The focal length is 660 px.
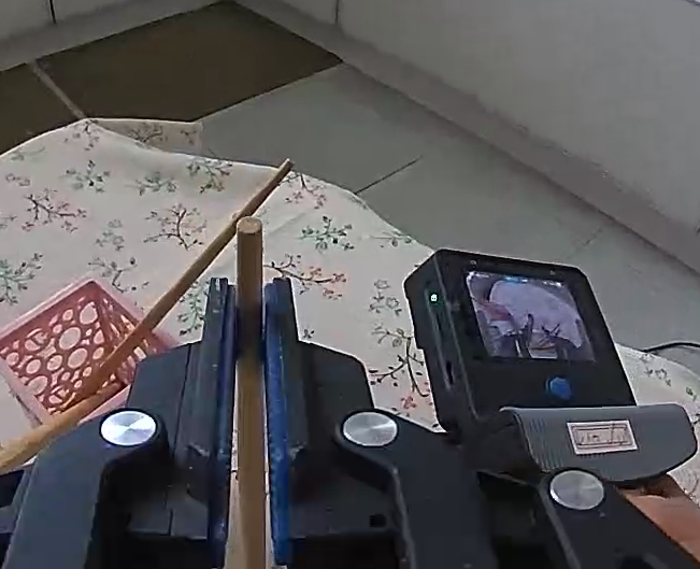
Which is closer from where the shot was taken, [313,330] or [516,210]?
[313,330]

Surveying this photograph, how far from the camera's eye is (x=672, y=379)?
1.455ft

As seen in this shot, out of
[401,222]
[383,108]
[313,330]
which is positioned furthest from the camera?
[383,108]

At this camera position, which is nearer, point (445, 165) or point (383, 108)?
point (445, 165)

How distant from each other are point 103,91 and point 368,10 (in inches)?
20.04

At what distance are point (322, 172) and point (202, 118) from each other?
0.248 meters

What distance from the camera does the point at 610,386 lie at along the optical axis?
0.801 ft

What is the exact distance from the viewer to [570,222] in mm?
958

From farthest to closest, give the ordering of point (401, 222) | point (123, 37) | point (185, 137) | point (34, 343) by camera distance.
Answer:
1. point (123, 37)
2. point (401, 222)
3. point (185, 137)
4. point (34, 343)

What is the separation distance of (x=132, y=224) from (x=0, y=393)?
0.601 feet

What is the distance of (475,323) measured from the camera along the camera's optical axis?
254 mm

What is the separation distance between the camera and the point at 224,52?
1.251 metres

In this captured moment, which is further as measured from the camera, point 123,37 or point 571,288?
point 123,37

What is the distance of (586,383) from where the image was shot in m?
0.243

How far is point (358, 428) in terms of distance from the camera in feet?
0.288

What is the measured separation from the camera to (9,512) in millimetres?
71

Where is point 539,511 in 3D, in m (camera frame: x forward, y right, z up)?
(0.076, 0.023, -0.028)

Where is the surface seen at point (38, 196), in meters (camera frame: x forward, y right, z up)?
(0.513, -0.262, 0.067)

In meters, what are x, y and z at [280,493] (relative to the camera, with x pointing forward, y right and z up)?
(0.081, -0.008, -0.027)

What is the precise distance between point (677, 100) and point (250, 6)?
99.2 cm

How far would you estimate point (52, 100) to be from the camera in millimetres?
1093

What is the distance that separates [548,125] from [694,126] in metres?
0.236

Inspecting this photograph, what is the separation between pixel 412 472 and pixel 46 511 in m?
0.043
